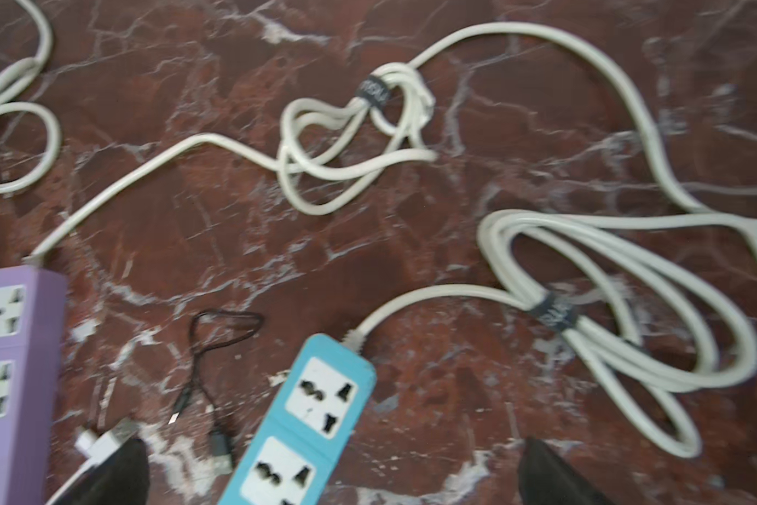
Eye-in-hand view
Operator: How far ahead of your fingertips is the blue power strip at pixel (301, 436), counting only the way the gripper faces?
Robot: 3.4 in more.
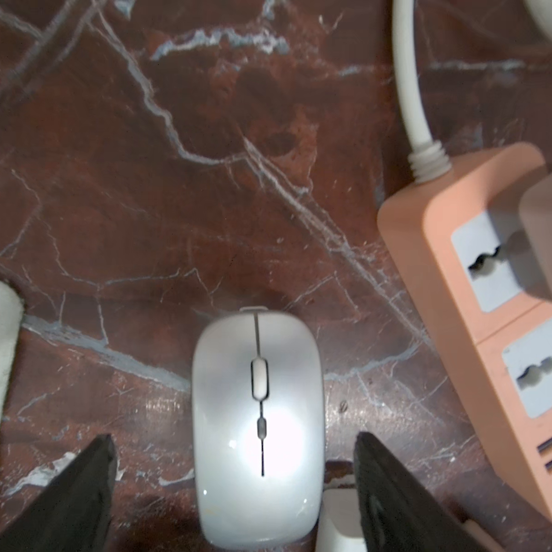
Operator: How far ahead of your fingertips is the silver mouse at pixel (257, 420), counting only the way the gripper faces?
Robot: 0.9 in more.
